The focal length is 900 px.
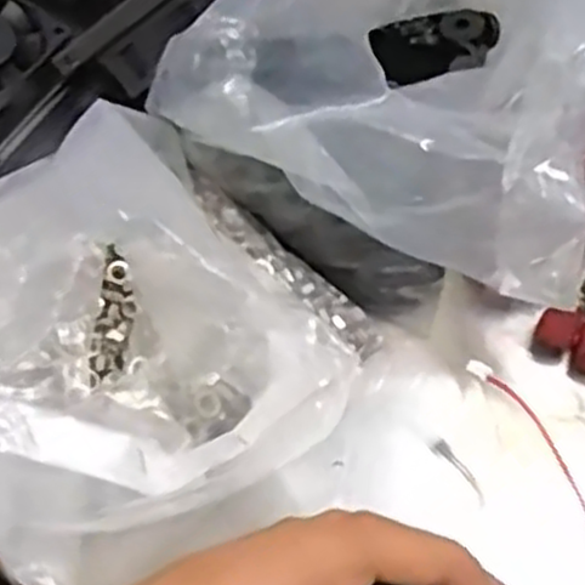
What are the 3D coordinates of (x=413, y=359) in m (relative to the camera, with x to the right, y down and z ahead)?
(0.049, 0.027, 0.369)

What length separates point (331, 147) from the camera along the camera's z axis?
0.320 metres

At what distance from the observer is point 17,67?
0.403 m

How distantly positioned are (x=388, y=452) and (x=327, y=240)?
0.279ft

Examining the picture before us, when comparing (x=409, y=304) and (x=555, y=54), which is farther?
(x=409, y=304)

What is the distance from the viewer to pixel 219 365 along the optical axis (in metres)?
0.334

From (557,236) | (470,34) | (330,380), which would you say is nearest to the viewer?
(330,380)

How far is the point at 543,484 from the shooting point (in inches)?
13.97

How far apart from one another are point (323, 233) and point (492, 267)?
69 millimetres

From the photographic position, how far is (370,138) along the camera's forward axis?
0.320 m

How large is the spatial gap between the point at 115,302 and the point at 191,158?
67mm

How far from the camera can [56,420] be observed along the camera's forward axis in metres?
0.271

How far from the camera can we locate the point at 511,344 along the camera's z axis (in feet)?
1.217

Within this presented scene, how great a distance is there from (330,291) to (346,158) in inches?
2.43

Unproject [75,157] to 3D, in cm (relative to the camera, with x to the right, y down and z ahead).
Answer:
(-7.3, -4.6, 30.2)

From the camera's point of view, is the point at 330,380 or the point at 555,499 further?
the point at 555,499

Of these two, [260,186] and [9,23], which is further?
[9,23]

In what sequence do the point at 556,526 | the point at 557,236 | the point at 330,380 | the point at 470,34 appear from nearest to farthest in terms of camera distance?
1. the point at 330,380
2. the point at 557,236
3. the point at 556,526
4. the point at 470,34

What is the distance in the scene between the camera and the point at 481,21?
405mm

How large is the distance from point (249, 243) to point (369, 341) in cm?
6.2

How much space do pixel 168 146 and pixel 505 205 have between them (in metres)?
0.146

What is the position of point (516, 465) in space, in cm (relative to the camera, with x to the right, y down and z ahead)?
(8.6, 6.6, 35.6)

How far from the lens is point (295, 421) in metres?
0.290
